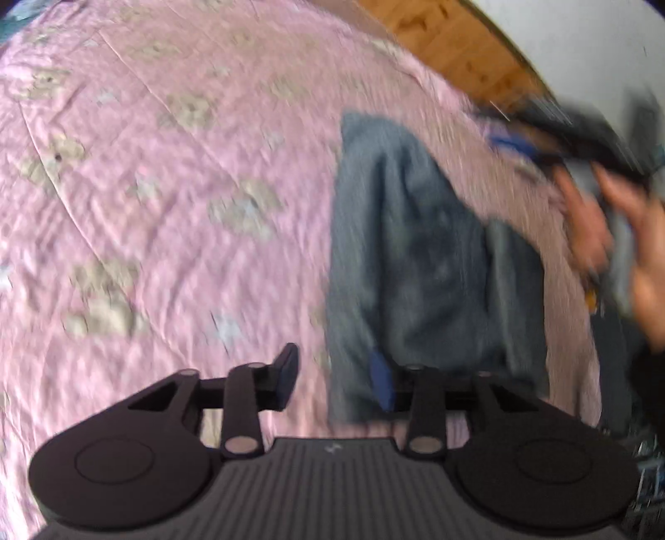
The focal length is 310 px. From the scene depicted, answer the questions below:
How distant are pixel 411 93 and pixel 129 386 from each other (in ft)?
2.017

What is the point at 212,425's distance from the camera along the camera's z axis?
17.4 centimetres

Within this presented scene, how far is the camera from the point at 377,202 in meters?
0.265

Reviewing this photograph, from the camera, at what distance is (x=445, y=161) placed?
45.9 cm

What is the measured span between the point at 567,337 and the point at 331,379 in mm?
633

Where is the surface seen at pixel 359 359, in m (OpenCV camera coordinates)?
(0.018, 0.060, 0.221)

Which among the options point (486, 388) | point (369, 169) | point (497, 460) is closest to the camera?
point (497, 460)

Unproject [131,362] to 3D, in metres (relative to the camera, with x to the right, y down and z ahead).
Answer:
(-0.124, 0.051, 0.152)

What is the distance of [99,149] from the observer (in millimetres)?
173

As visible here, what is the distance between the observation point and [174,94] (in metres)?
0.227

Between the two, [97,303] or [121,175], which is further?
[121,175]

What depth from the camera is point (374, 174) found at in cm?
26.6

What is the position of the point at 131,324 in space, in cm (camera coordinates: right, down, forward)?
(-12.7, 2.8, 15.9)

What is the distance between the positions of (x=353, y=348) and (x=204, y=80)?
30.3 centimetres

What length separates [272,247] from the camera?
0.235 metres

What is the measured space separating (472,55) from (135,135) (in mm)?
671

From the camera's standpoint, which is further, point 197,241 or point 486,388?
point 197,241

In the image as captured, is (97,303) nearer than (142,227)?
Yes

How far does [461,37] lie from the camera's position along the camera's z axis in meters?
0.454

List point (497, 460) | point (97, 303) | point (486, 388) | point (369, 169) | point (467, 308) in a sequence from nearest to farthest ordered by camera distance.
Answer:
point (497, 460), point (486, 388), point (97, 303), point (369, 169), point (467, 308)

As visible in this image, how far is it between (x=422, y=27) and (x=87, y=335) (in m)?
0.707

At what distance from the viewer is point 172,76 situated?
23.1 centimetres

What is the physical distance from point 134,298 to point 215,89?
22.7 cm
